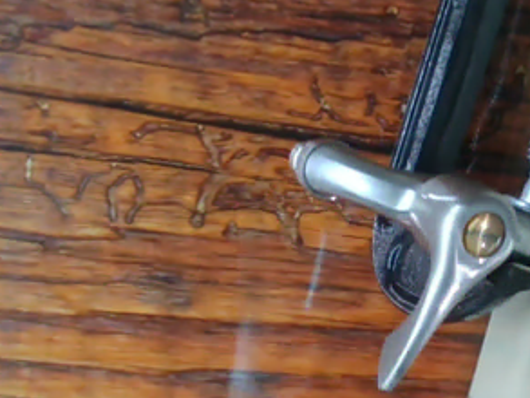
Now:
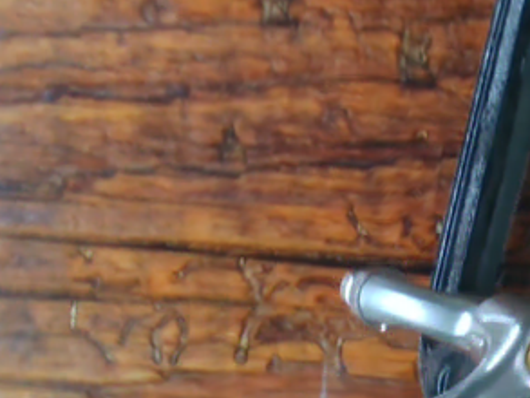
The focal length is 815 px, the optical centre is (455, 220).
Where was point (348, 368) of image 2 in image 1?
[304, 239]
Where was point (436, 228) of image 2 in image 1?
[401, 108]
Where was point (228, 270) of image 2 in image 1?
[187, 134]
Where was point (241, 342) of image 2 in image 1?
[198, 207]
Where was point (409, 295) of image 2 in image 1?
[356, 169]
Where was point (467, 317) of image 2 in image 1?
[411, 194]
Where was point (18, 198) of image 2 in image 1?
out of view
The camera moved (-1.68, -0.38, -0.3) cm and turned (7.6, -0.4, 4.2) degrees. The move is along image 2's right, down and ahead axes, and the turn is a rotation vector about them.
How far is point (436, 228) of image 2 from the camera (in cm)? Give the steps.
Same point in image 1: (401, 108)
Lens distortion: small
Corrected for the turn = (401, 108) rotated by (-7.6, 0.4, -4.2) degrees = (403, 221)
Shift in x = 403 - 436 = -33 px
Pixels from centre = 403 - 455 = -52 px
Depth = (focal length * move right - pixels from centre * move ahead) / shift = (815 * (-1.68) - (-52) * (-0.3)) / (-33) = (-1369.2 - 15.6) / (-33) = -1384.8 / (-33) = 42.0 cm
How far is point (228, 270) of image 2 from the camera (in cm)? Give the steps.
Same point in image 1: (187, 134)
Lens distortion: small
Corrected for the turn = (187, 134) rotated by (-7.6, 0.4, -4.2) degrees = (193, 262)
Shift in x = 193 - 228 = -35 px
Pixels from centre = 193 - 455 = -262 px
Depth = (focal length * move right - pixels from centre * move ahead) / shift = (815 * (-1.68) - (-262) * (-0.3)) / (-35) = (-1369.2 - 78.6) / (-35) = -1447.8 / (-35) = 41.4 cm
